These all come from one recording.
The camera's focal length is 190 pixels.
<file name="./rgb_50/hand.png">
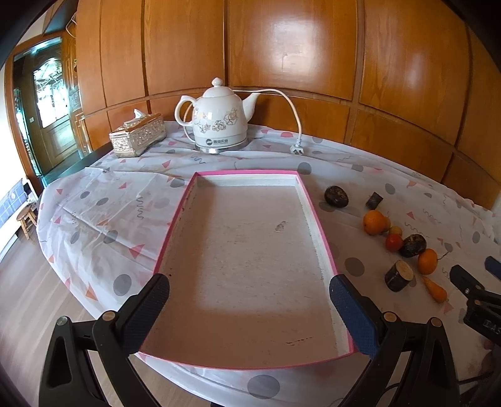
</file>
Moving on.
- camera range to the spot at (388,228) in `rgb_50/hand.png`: 25 cm
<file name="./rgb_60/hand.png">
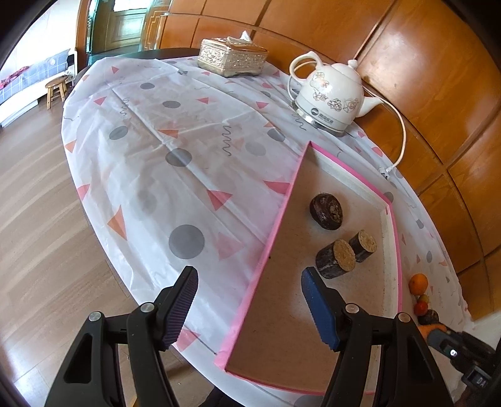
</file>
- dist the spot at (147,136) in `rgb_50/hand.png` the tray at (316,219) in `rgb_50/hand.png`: 55 cm
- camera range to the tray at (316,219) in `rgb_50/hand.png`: 24 cm
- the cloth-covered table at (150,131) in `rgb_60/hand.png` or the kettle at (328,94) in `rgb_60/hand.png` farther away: the kettle
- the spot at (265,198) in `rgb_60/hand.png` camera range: 21 cm
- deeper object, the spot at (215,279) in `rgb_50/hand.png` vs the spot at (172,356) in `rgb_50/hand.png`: the spot at (215,279) in `rgb_50/hand.png`
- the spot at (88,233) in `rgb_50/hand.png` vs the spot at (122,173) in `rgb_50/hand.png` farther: the spot at (122,173) in `rgb_50/hand.png`
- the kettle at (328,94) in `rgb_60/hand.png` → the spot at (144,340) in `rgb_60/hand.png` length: 45 cm
